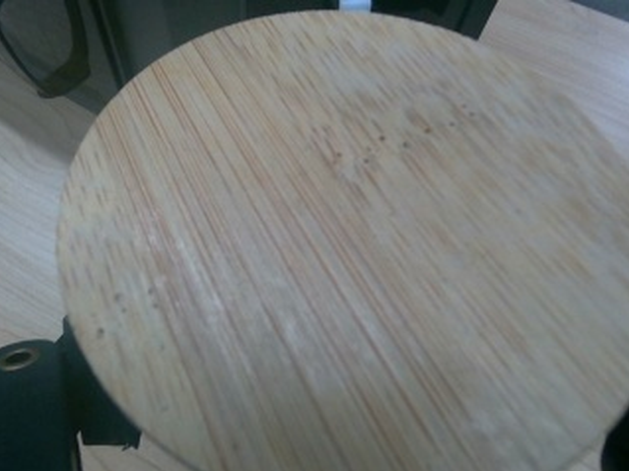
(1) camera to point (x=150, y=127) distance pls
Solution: 0.073 m
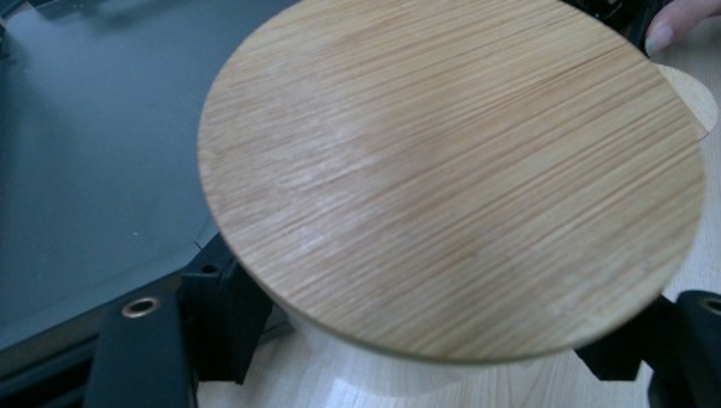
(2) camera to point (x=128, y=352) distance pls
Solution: 0.060 m
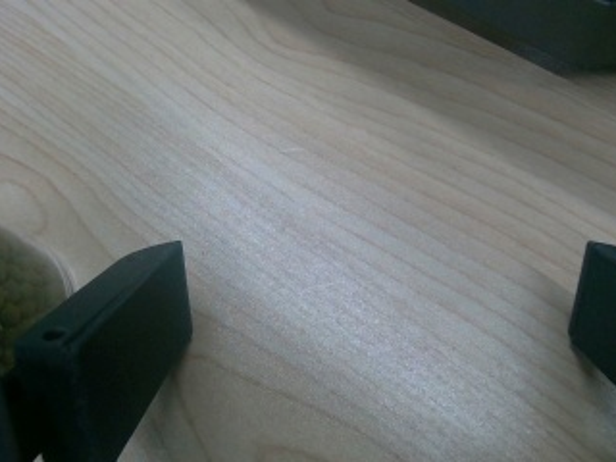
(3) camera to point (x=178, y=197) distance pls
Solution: 0.135 m
